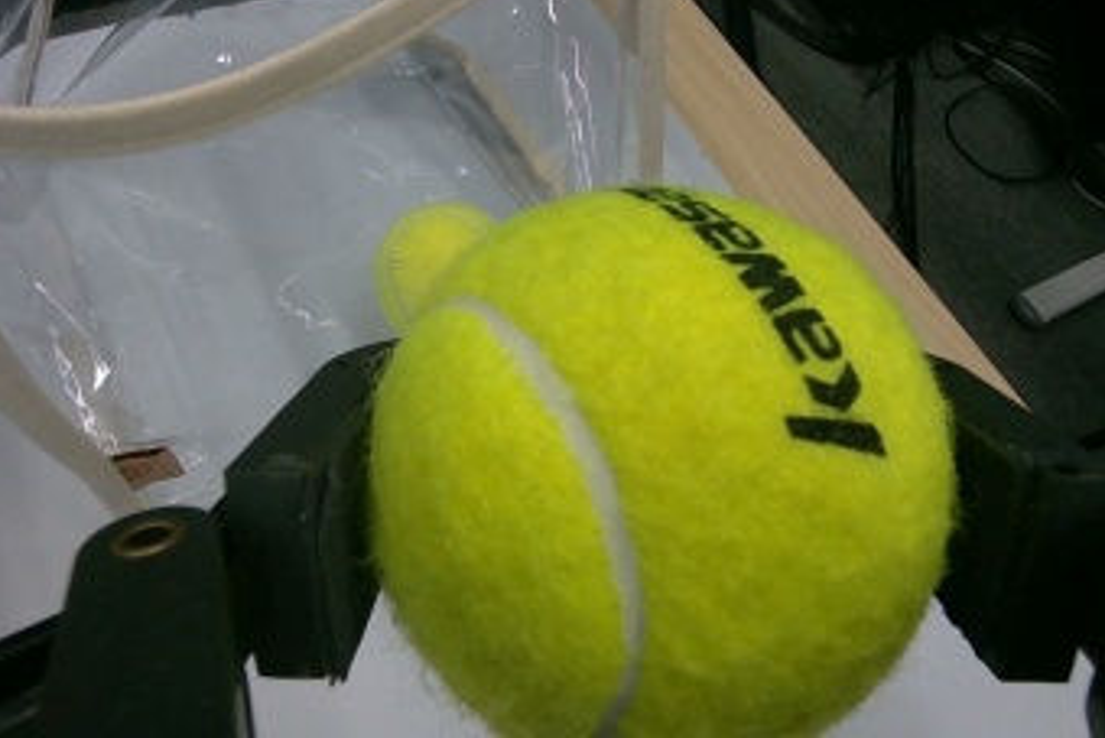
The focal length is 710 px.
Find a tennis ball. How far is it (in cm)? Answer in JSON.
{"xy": [661, 482], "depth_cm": 5.8}
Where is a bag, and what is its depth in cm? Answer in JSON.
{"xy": [105, 242], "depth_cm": 34.1}
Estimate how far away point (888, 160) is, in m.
1.413
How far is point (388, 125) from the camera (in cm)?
40.3
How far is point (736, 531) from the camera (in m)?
0.057
